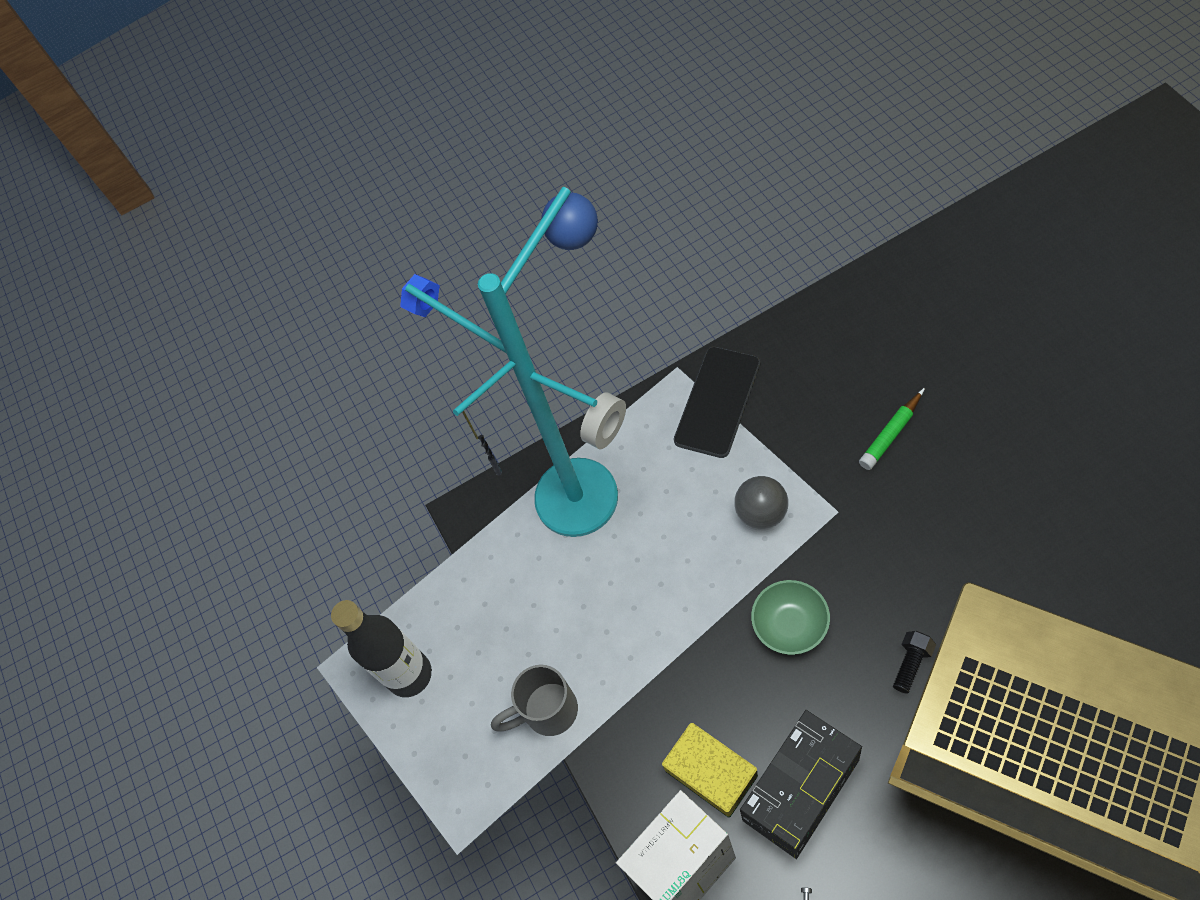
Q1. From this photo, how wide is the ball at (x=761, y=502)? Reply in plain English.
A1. A grasp on the ball at (x=761, y=502) requires a jaw opening of about 0.2 ft.

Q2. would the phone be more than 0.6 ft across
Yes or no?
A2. no

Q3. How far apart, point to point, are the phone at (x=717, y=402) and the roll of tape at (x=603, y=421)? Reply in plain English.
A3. A string stretched from the phone at (x=717, y=402) to the roll of tape at (x=603, y=421) would measure 1.2 ft.

